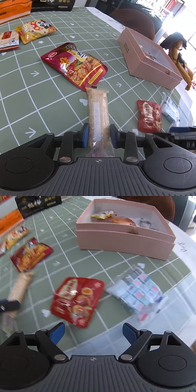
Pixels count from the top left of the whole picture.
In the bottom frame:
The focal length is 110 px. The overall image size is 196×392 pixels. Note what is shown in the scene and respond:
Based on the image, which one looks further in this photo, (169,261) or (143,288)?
(169,261)

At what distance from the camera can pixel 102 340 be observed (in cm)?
15.8

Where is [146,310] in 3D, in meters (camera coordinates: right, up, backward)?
(0.081, -0.027, -0.175)

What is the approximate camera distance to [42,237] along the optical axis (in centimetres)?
29.0

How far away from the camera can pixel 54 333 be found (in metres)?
0.095

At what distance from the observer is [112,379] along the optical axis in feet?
0.133

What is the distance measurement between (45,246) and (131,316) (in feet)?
0.848

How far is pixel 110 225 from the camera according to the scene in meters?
0.181

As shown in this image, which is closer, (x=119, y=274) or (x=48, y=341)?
(x=48, y=341)

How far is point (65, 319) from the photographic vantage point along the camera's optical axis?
16.7cm

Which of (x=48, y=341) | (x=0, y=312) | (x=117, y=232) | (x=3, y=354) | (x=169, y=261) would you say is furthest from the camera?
(x=169, y=261)

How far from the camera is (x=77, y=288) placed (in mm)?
180

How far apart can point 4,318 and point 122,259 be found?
0.860 feet

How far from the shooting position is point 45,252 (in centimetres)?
24.2

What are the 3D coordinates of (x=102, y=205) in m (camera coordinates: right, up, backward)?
(0.017, 0.292, -0.287)

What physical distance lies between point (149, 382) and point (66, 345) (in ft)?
0.475

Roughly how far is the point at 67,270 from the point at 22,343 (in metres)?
0.178
